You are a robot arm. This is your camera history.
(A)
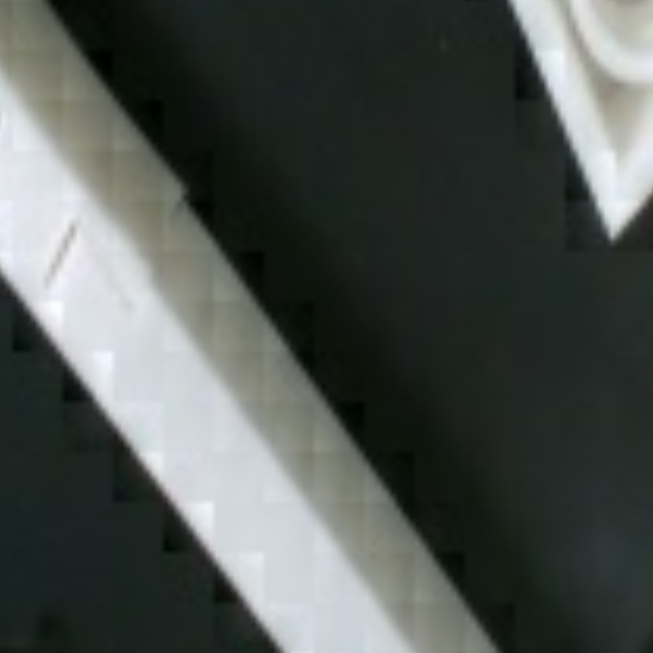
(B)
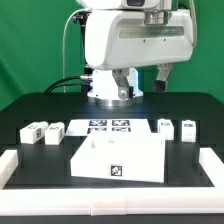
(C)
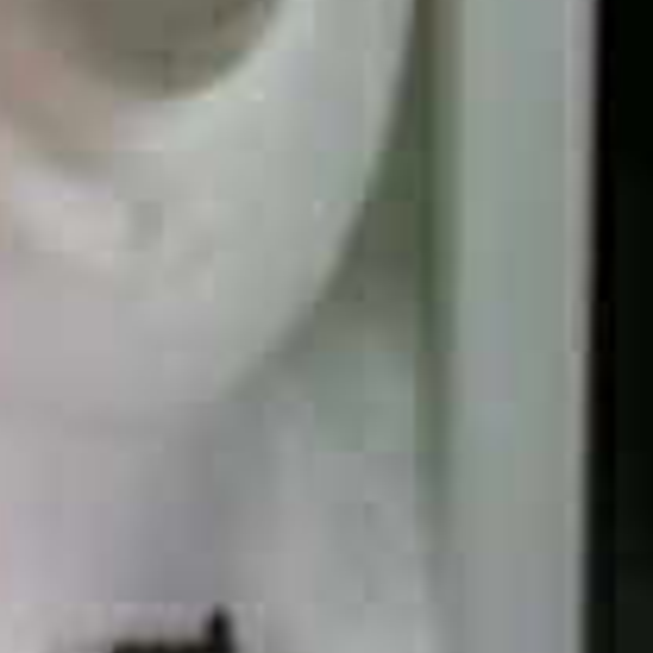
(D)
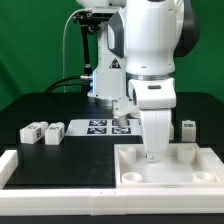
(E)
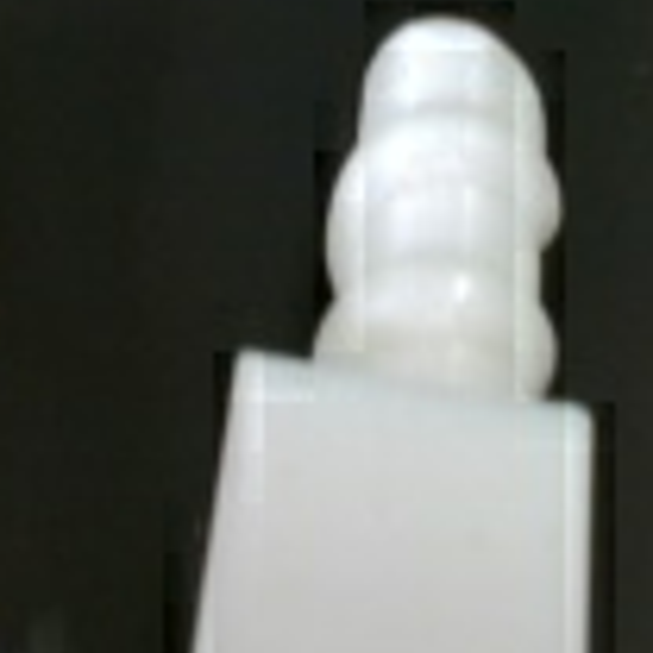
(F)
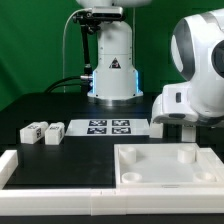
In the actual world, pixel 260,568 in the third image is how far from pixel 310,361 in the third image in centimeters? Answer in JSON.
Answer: {"answer_cm": 1.2}
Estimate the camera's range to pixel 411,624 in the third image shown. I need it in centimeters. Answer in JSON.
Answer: {"answer_cm": 9.2}
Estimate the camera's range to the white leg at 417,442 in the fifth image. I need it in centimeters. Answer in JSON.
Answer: {"answer_cm": 8.0}
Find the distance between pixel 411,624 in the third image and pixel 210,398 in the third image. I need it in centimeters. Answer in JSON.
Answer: {"answer_cm": 2.3}
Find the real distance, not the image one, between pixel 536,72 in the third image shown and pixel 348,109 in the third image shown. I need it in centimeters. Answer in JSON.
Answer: {"answer_cm": 1.5}
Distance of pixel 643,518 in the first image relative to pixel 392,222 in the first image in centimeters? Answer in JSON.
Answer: {"answer_cm": 7.6}
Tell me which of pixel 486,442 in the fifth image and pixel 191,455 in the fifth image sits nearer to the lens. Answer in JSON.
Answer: {"answer": "pixel 486,442 in the fifth image"}
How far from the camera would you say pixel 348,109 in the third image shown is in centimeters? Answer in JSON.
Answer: {"answer_cm": 7.9}
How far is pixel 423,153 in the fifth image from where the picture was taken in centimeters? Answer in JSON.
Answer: {"answer_cm": 9.6}
